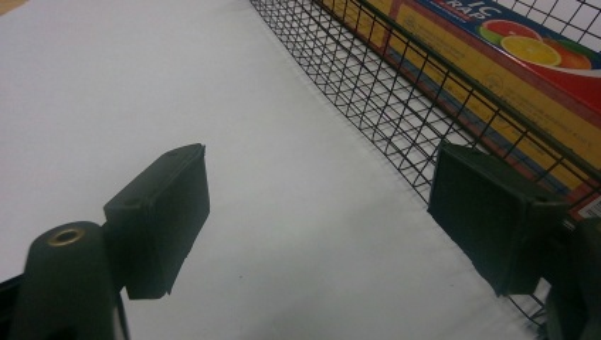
From where this photo was taken, how far away is the spot at x=165, y=41, in cm? Roughly is fine. Spell it out. Twenty-seven centimetres.
From where this photo was taken, how far away is the spot at x=162, y=89, in cm? Roughly is fine. Spell it out. Twenty-three centimetres.
From where this photo was taken, how far away is the spot at x=584, y=148, in cm? Roughly is fine. Spell it out. Fifteen centimetres.
